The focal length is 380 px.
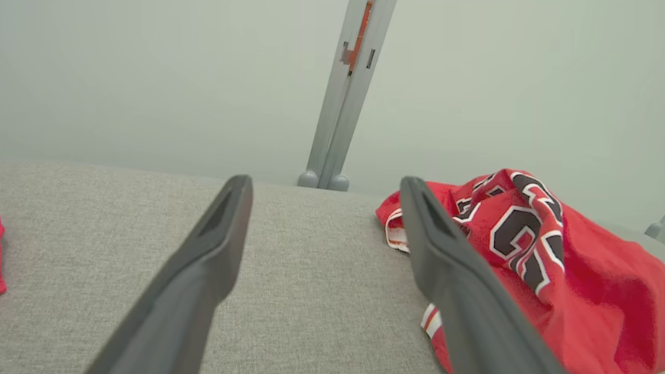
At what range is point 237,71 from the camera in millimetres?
629

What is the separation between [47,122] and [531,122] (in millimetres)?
935

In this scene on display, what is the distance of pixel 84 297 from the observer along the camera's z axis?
238mm

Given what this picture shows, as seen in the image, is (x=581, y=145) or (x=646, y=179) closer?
(x=581, y=145)

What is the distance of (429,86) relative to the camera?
719 mm

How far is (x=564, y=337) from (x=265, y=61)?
1.864 feet

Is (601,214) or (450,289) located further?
(601,214)

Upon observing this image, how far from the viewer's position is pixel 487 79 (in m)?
0.736

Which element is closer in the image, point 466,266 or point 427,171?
point 466,266

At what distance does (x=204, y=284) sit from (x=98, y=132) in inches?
27.11

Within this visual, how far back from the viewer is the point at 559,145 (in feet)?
2.821

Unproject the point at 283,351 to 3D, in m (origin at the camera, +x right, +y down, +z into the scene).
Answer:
(-0.032, 0.106, 0.245)

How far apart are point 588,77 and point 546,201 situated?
71.8 cm

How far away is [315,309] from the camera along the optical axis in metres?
0.282

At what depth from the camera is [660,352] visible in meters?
0.243

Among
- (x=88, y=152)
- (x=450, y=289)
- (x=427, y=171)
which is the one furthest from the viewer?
(x=427, y=171)

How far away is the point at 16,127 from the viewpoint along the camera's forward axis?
1.958 feet

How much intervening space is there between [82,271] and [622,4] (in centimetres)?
96.1

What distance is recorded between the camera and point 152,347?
61 mm

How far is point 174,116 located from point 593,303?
0.632 m

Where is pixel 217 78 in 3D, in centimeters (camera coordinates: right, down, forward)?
(-19.7, -18.7, 62.7)

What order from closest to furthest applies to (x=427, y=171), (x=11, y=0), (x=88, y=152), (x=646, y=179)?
(x=11, y=0)
(x=88, y=152)
(x=427, y=171)
(x=646, y=179)

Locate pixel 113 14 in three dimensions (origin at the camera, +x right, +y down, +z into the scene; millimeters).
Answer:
(-339, -266, 543)
